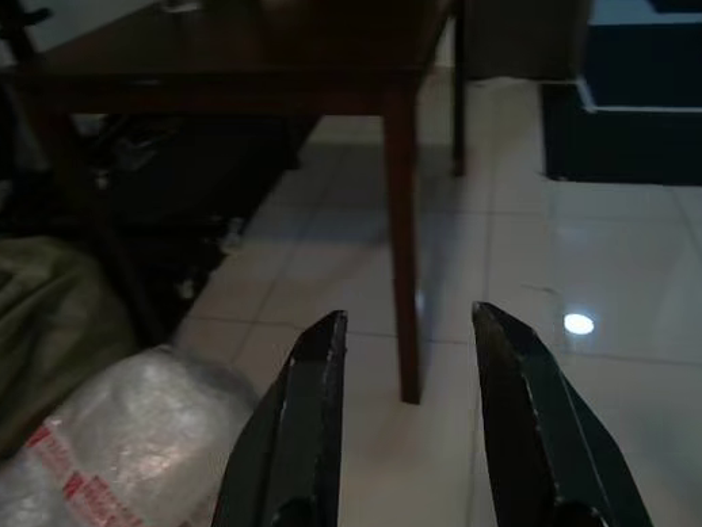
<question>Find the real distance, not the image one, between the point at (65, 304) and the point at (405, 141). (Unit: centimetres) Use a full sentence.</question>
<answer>The point at (405, 141) lies at a distance from the point at (65, 304) of about 62.1 cm.</answer>
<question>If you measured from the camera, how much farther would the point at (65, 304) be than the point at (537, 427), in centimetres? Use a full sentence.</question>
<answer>From the viewpoint, the point at (65, 304) is farther than the point at (537, 427) by approximately 86.1 cm.</answer>
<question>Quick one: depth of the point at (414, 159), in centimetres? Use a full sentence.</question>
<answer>The distance between the lens and the point at (414, 159) is 81.8 cm.</answer>
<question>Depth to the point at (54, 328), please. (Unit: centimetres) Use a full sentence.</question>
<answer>The camera is separated from the point at (54, 328) by 91.0 cm.</answer>
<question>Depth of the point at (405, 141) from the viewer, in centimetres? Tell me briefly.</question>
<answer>The scene depth at the point at (405, 141) is 78.7 cm.</answer>
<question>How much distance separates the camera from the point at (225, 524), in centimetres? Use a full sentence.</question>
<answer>The point at (225, 524) has a depth from the camera of 6.9 cm.</answer>
